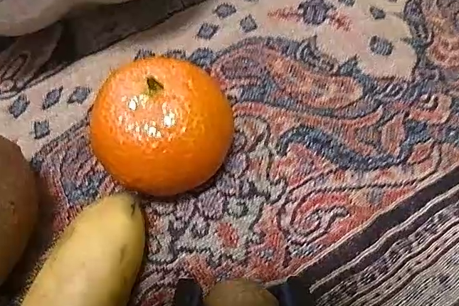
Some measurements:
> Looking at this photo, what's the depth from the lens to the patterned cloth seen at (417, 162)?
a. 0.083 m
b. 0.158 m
b
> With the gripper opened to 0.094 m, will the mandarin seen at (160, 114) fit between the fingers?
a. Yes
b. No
a
